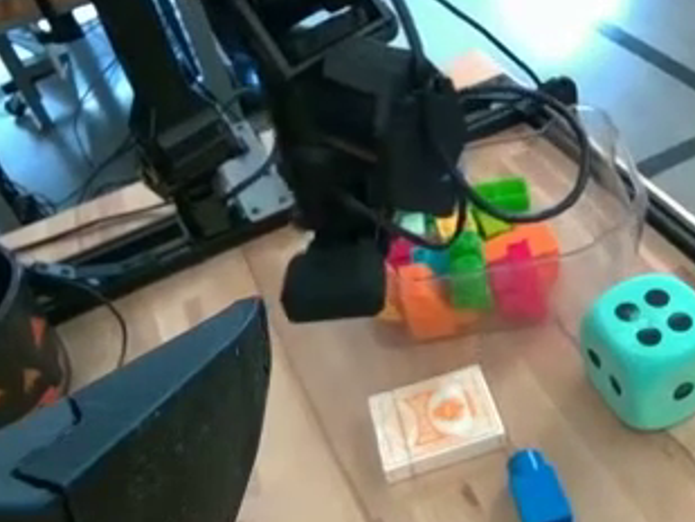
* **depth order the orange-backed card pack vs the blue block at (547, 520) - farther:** The orange-backed card pack.
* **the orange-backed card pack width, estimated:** 8.9 cm.
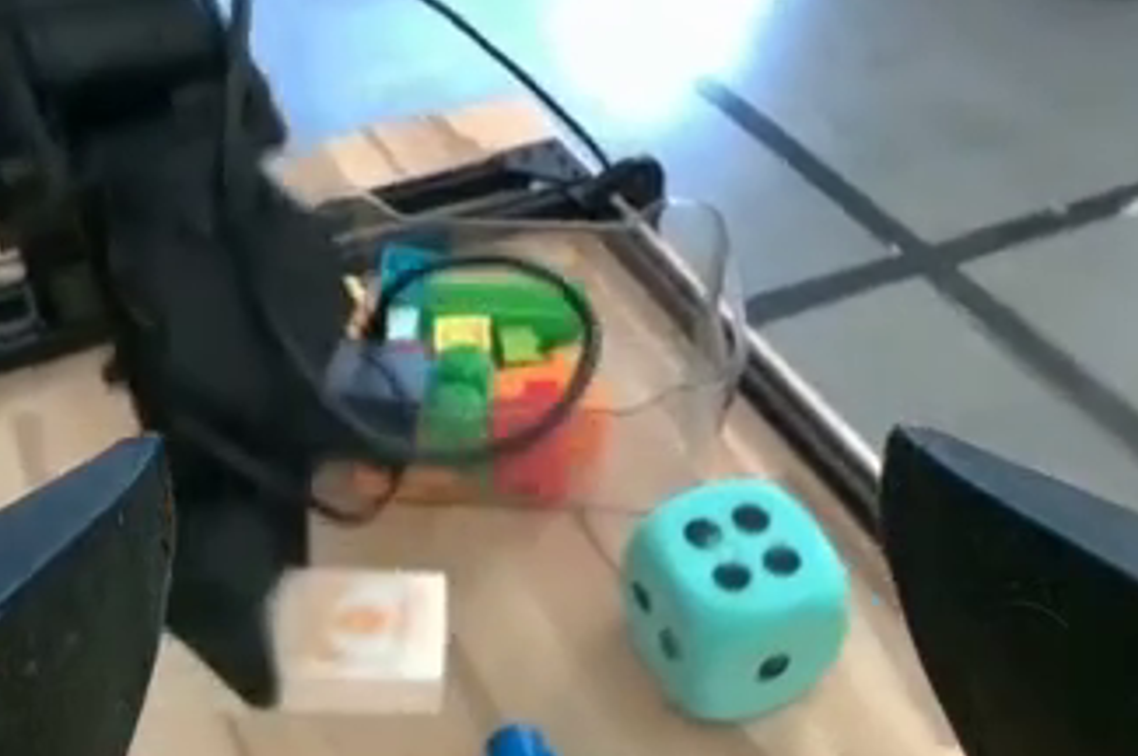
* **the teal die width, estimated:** 10.3 cm.
